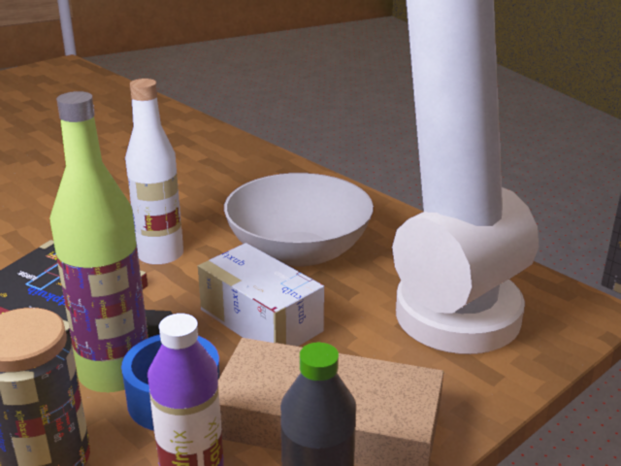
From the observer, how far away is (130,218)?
763mm

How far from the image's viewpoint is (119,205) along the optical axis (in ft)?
2.466

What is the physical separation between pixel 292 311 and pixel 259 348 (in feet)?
0.208

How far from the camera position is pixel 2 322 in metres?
0.682

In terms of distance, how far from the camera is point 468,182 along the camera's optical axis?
2.700ft

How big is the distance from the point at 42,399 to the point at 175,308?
301mm

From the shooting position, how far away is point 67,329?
34.93 inches

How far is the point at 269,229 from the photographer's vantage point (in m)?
1.102

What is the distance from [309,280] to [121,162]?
53.8cm

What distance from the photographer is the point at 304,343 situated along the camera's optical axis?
89.8 cm

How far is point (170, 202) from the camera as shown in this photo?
1008mm

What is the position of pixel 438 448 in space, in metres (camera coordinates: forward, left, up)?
(0.760, -0.119, -0.201)

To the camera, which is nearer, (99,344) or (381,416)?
(381,416)

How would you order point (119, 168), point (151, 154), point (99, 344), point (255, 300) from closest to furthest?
1. point (99, 344)
2. point (255, 300)
3. point (151, 154)
4. point (119, 168)

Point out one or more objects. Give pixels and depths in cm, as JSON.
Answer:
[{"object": "box", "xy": [375, 388], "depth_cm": 76.5}, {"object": "bowl", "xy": [299, 216], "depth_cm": 112.1}, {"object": "bottle", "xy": [318, 413], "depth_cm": 61.4}]

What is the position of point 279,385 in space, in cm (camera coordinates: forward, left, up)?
(76.8, 2.9, -14.4)

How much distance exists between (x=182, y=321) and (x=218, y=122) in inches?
33.04

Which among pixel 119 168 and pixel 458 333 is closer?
pixel 458 333
